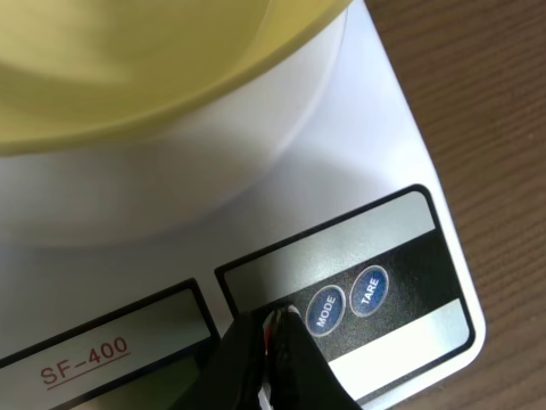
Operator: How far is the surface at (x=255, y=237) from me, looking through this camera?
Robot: 0.102 metres
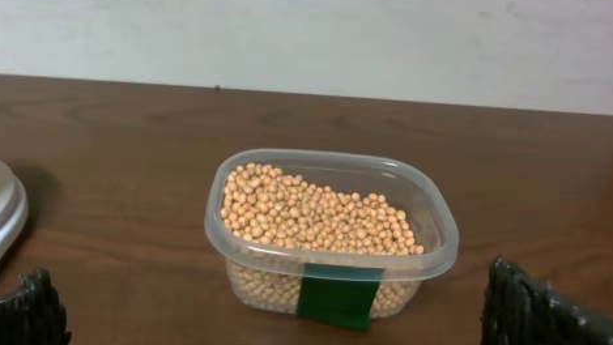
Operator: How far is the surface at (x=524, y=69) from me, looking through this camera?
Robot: 0.626 metres
